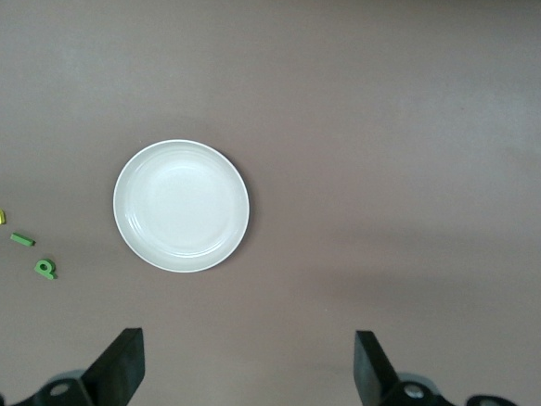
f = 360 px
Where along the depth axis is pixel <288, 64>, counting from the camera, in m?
I'd say 0.514 meters.
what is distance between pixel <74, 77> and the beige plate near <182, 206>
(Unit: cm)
approx 23.8 centimeters
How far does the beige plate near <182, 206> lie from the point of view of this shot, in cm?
54.6 centimeters or so.
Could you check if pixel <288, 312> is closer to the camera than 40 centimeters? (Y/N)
N
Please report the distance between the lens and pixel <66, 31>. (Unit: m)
I'd say 0.506 meters.
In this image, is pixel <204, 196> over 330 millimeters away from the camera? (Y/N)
Y
